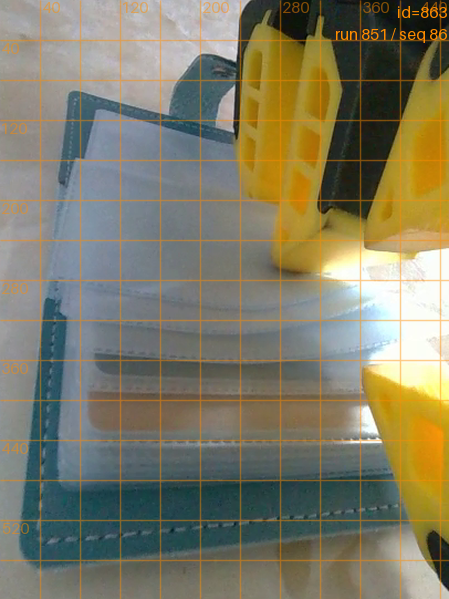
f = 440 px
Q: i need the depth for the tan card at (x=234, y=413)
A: Roughly 0.094 metres.
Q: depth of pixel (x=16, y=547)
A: Roughly 0.072 metres.
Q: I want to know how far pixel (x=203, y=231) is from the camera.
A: Roughly 0.133 metres.
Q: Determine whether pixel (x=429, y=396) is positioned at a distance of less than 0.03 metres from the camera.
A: No.
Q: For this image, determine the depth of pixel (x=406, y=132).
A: Roughly 0.072 metres.
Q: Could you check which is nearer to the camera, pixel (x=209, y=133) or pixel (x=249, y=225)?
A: Pixel (x=249, y=225).
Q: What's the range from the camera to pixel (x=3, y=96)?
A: Roughly 0.165 metres.
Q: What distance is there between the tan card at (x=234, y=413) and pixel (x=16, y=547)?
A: Roughly 0.047 metres.
